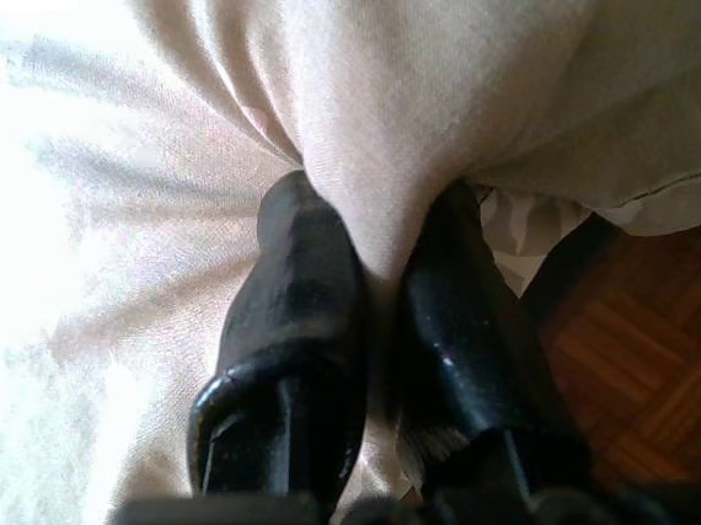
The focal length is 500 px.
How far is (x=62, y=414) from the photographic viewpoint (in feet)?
0.354

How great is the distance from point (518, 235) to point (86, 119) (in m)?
0.096

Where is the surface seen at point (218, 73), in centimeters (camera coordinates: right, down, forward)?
(-2.3, -3.3, 8.4)

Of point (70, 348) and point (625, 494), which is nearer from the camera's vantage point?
point (625, 494)

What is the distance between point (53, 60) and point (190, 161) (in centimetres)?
3.8

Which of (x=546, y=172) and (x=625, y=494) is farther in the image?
(x=546, y=172)

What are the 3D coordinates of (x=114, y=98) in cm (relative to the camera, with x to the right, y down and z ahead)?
(-4.8, -3.3, 9.9)

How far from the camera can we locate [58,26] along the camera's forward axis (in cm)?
9.9

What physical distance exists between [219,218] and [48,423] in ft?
0.199

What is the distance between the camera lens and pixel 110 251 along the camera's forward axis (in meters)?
0.104

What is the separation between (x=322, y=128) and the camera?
62 mm

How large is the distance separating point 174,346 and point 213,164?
0.038m

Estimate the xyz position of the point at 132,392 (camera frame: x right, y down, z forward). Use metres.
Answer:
(-0.046, 0.027, 0.103)

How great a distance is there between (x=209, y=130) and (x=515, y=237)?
69 mm

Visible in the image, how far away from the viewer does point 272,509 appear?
0.055 meters

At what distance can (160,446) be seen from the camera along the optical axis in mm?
103

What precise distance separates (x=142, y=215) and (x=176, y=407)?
0.133 feet

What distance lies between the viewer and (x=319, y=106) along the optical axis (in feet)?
0.204

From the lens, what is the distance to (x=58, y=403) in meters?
0.108

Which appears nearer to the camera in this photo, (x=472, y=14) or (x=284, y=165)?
(x=472, y=14)

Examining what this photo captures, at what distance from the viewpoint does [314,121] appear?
63 millimetres
